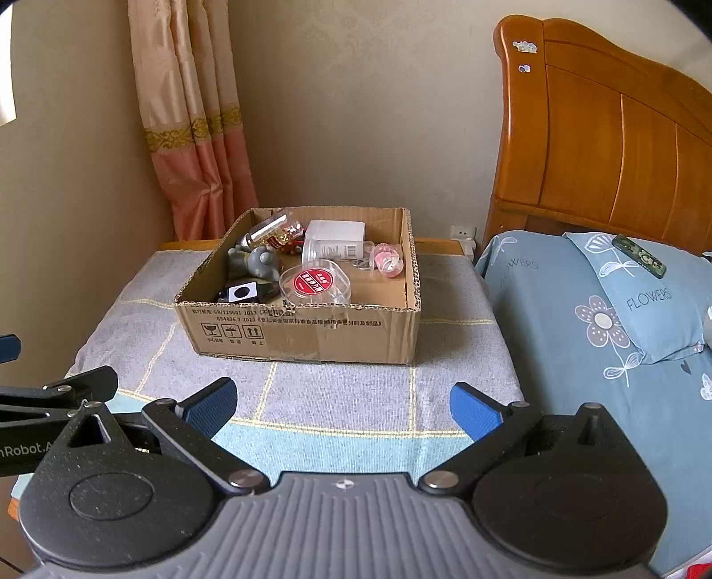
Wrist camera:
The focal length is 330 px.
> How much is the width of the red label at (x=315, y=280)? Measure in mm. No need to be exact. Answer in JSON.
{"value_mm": 45}
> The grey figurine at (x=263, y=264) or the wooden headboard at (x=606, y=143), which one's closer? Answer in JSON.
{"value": "grey figurine"}
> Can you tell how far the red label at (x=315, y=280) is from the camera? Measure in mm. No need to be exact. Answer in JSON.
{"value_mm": 372}
